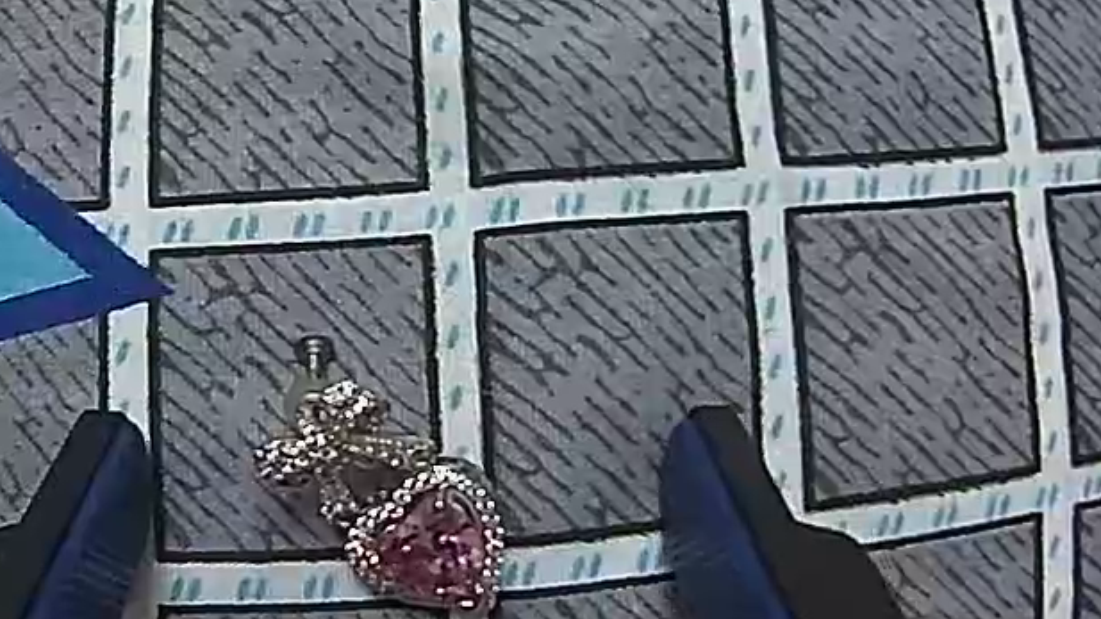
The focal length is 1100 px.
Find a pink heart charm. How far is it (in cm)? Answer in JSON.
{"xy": [425, 548], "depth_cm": 12.0}
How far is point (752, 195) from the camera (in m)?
0.130
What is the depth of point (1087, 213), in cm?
12.9
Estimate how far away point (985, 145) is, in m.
0.131
